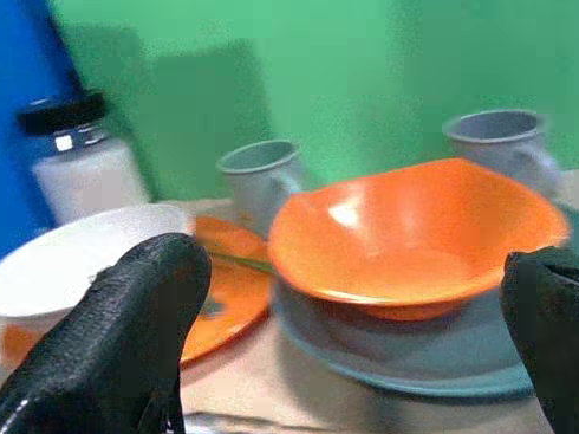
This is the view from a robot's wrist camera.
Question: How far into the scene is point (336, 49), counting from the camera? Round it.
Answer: approximately 49 centimetres

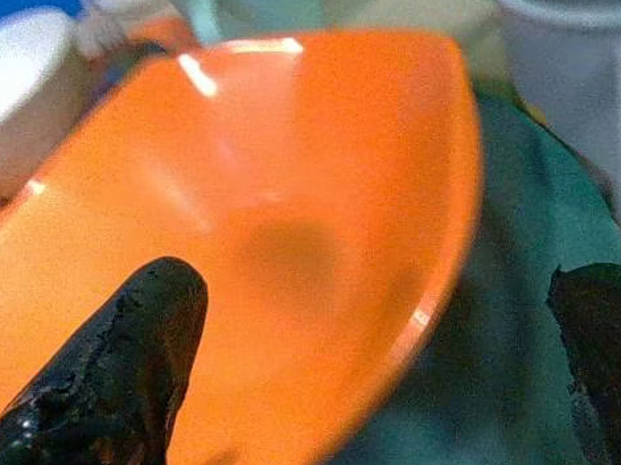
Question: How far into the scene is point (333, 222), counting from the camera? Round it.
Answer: approximately 20 centimetres

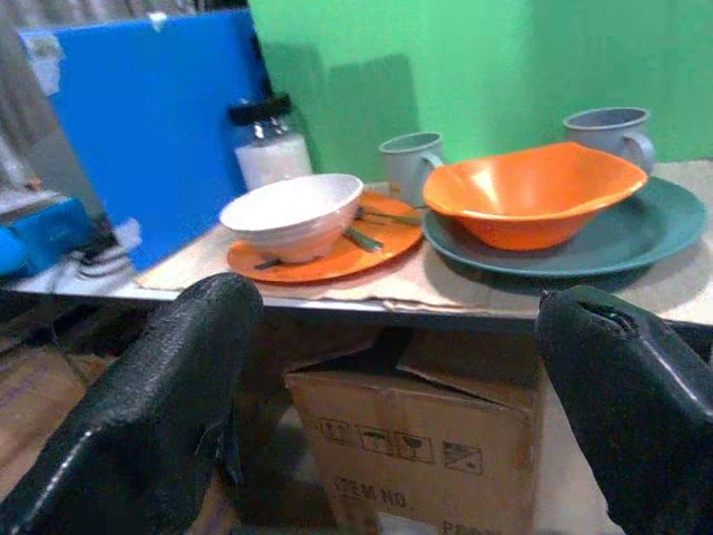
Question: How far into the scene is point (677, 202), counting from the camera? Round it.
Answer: approximately 39 centimetres

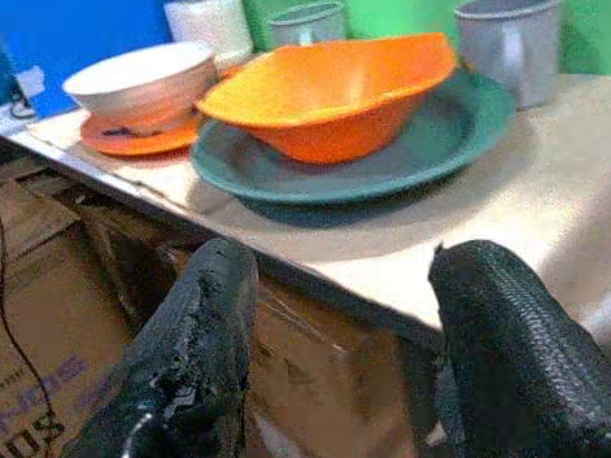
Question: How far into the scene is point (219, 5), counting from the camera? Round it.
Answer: approximately 68 centimetres

